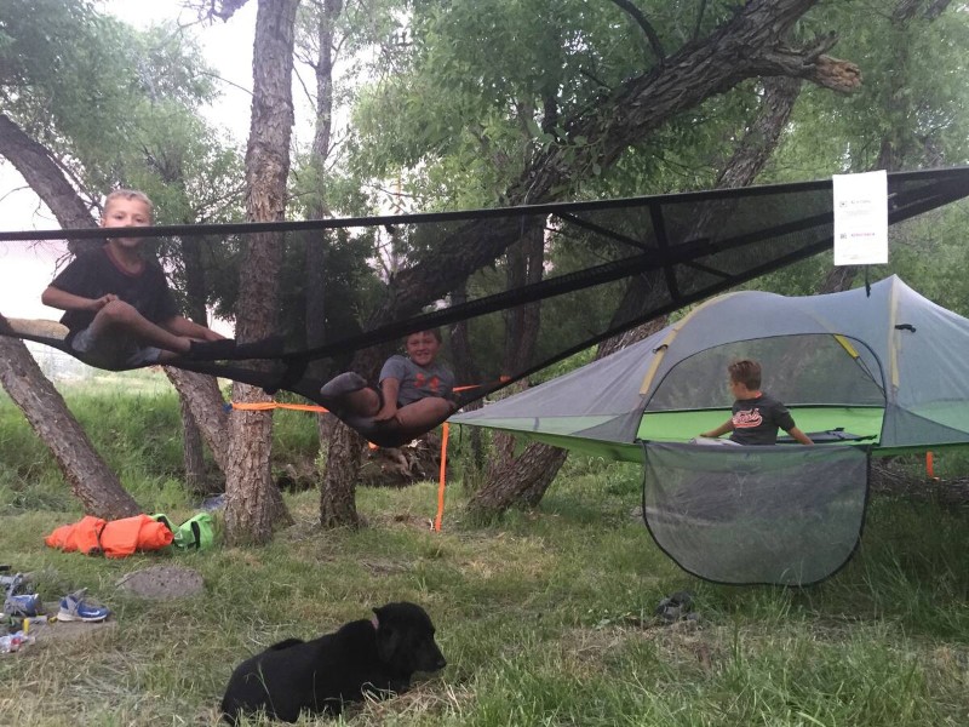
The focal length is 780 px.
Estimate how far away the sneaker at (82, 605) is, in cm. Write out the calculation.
Opposite edges: (57, 610), (110, 611)
Real span across the line of sight ≈ 21.2 cm
Apparent span = √((110 − 57)² + (611 − 610)²) = 53 px
Depth = focal length × real span / apparent span = 780 × 21.2 / 53 = 312.0 cm
